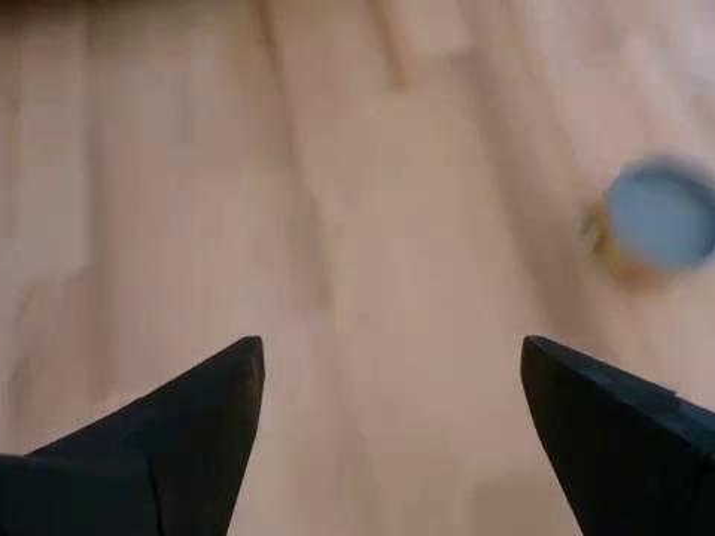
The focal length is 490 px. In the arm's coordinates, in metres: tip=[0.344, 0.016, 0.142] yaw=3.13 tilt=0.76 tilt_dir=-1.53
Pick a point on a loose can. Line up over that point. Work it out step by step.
Loose can: at (666, 218)
Going straight down, the gripper lands at: (389, 423)
Offset right in the picture ≈ 0.149 m
Offset up in the picture ≈ 0.101 m
Picture right, in the arm's axes = (cos(yaw), sin(yaw)) = (cos(3.13), sin(3.13)) = (-1.000, 0.012)
Picture up, in the arm's axes = (-sin(yaw), cos(yaw)) = (-0.012, -1.000)
Move = offset right × picture right + offset up × picture up = 0.149 × (-1.000, 0.012) + 0.101 × (-0.012, -1.000) = (-0.150, -0.099) m
Target = tip + move = (0.344, 0.016) + (-0.150, -0.099) = (0.194, -0.083) m
Distance to move = √((-0.150)² + (-0.099)²) = 0.180 m
Already lined up (within 0.02 m)? 0.180 ≥ 0.02, so no
